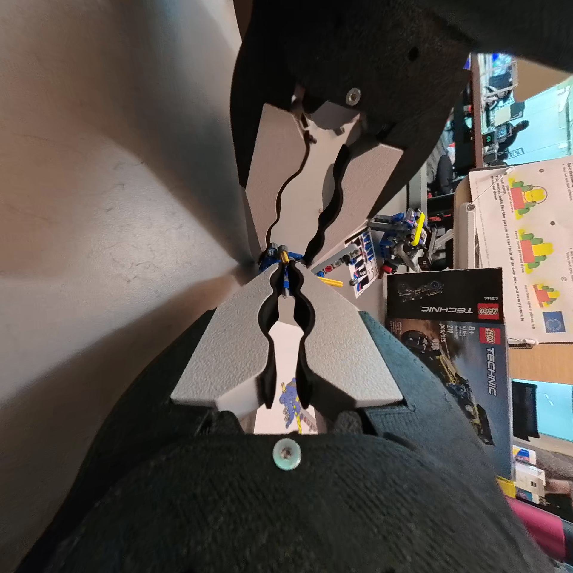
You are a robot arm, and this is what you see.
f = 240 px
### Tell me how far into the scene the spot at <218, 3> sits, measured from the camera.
167 mm

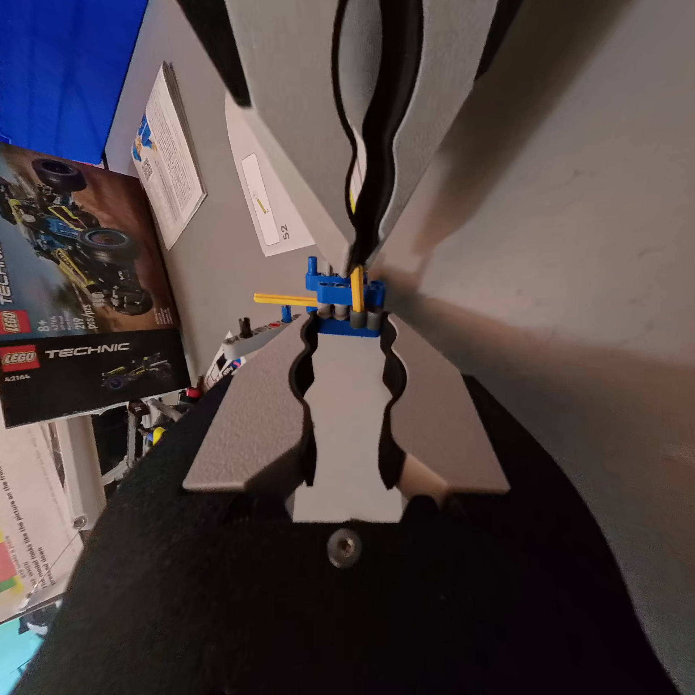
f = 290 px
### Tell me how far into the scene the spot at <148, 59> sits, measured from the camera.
301 mm

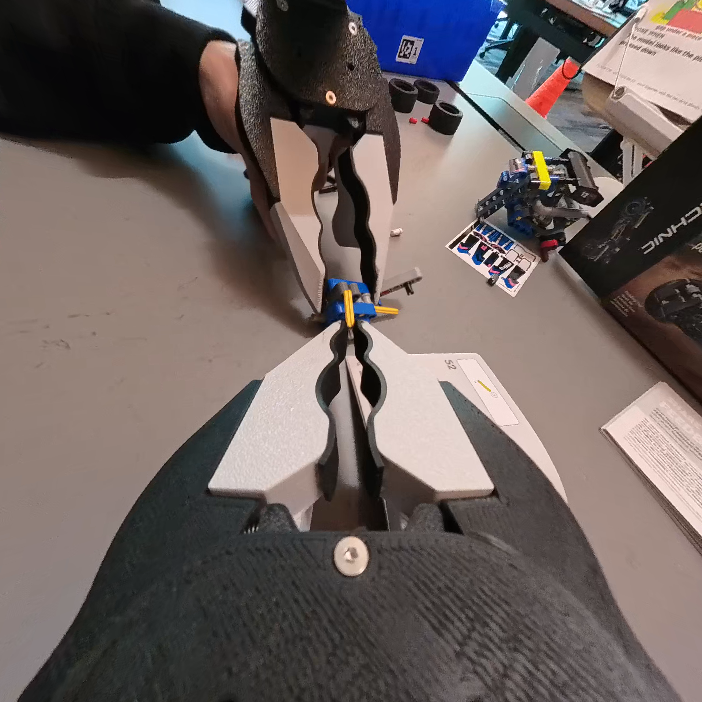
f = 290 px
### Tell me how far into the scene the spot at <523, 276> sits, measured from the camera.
287 mm

